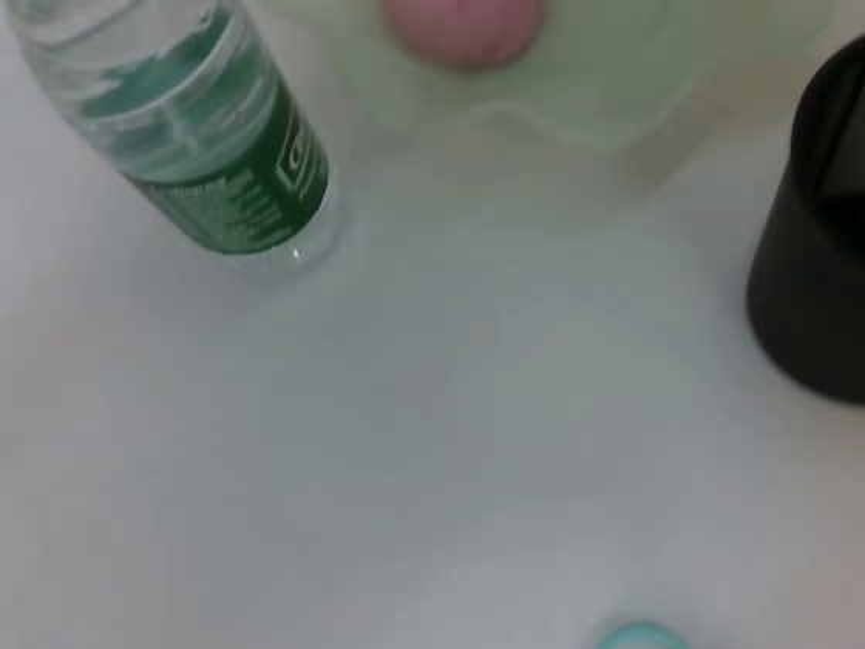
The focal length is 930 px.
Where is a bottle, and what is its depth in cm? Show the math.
Position in the image: (203, 130)
Opposite edges: (107, 161), (277, 66)
Span in the image = sqrt((277 - 107)^2 + (161 - 66)^2) = 195 px
Real span ≈ 5.7 cm
Depth = focal length * real span / span in the image = 930 * 5.7 / 195 = 27.2 cm
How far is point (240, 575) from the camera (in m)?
0.322
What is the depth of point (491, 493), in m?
0.319
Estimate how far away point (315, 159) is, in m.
0.322
